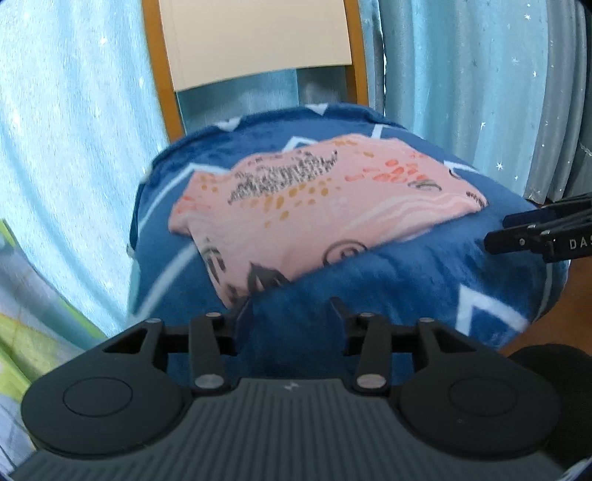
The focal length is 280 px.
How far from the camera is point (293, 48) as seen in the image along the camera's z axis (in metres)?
0.389

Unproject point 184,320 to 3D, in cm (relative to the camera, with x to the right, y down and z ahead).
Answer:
(-7.2, 5.3, 16.4)

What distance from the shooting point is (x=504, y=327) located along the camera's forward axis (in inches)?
6.19

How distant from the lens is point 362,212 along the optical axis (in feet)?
0.667

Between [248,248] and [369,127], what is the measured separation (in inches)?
12.68

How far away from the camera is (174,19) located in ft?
0.987

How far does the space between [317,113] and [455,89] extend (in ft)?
0.942

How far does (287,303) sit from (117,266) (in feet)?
1.471

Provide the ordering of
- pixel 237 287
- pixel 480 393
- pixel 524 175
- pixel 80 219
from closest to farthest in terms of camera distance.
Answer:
1. pixel 480 393
2. pixel 237 287
3. pixel 80 219
4. pixel 524 175

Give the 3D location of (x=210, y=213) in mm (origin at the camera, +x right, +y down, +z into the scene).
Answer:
(-77, -24, 245)

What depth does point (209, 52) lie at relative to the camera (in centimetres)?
35.4

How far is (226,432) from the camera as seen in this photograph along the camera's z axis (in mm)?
44

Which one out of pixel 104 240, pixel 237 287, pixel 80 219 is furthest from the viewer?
pixel 104 240

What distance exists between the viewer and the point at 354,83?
17.43 inches

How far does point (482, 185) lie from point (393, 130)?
18.3 cm

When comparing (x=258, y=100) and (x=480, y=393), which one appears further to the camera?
(x=258, y=100)

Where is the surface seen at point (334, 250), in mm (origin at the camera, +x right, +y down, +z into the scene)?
(28, 8, 187)

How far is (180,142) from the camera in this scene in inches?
14.72

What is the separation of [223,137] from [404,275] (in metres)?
0.326

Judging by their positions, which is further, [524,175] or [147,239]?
[524,175]

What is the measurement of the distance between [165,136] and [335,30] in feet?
1.151

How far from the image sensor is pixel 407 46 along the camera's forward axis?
405mm

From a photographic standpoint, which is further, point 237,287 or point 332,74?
point 332,74
